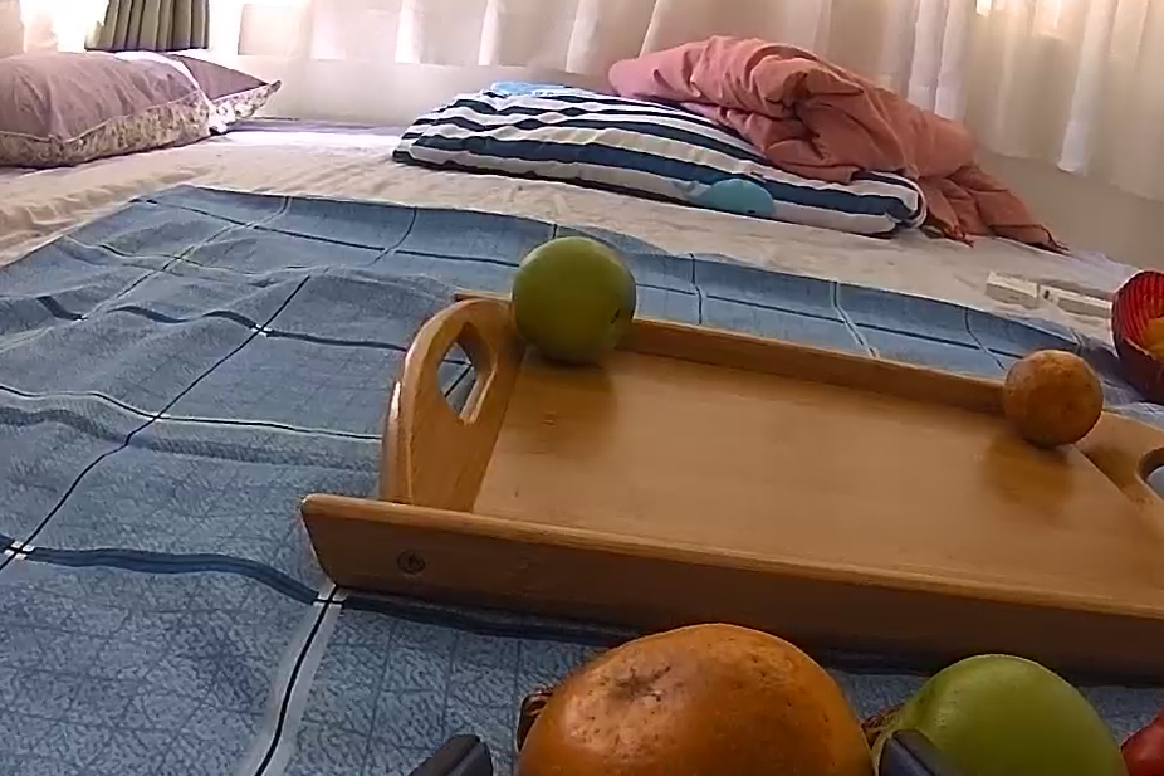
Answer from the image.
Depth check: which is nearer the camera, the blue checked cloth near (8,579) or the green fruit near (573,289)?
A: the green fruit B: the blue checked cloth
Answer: B
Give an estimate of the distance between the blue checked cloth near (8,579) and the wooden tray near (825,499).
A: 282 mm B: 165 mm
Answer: A
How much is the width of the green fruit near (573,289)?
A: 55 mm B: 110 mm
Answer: A
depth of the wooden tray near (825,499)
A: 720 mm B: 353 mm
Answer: B
